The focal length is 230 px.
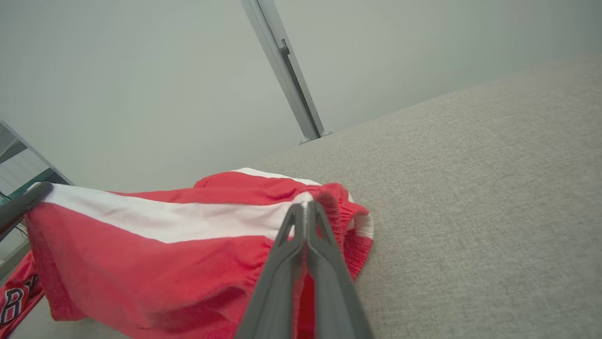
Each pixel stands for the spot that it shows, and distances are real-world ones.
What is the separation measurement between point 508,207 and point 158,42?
2.591 feet

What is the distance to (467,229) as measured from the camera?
153mm

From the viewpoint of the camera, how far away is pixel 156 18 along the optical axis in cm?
56.5

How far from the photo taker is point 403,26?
523 millimetres

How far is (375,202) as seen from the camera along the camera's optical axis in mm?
203

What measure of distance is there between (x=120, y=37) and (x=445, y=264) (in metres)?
0.858

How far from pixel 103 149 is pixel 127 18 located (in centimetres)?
47.9

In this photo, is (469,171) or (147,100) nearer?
(469,171)

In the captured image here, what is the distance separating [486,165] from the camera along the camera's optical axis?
188 millimetres

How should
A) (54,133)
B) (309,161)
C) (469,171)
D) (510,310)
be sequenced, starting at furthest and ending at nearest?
(54,133), (309,161), (469,171), (510,310)

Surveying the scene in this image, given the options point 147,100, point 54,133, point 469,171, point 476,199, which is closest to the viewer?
point 476,199

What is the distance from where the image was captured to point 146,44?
60.5 cm

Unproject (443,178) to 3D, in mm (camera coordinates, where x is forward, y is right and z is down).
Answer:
(195, 121, -8)

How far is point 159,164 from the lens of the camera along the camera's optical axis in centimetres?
84.6

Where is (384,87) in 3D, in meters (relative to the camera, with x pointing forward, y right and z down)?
(0.609, 0.224, -0.266)

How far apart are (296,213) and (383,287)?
0.308 ft

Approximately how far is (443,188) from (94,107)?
98.4cm

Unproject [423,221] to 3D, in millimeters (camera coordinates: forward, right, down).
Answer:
(171, 91, 25)

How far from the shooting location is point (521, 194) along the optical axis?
0.512 ft

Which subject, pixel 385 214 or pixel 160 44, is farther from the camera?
pixel 160 44

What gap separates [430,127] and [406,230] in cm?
15.8

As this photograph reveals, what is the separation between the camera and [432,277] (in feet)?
0.457
